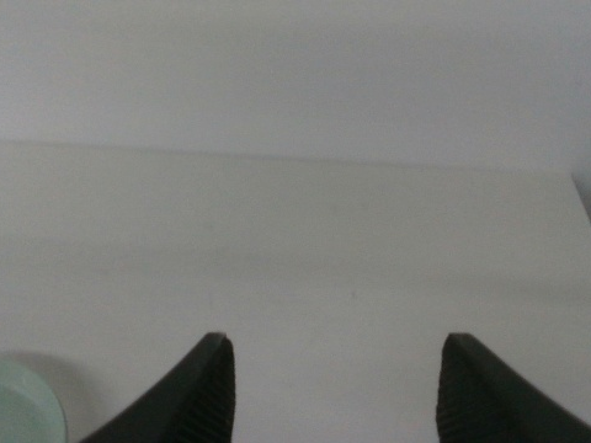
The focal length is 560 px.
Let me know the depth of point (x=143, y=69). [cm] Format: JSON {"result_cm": 63}
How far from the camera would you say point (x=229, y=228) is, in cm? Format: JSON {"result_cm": 56}
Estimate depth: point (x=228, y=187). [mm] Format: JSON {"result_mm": 616}
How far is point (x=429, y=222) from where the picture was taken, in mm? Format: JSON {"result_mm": 562}
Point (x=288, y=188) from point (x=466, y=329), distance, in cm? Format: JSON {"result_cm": 25}
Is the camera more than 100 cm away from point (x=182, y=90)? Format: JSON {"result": false}
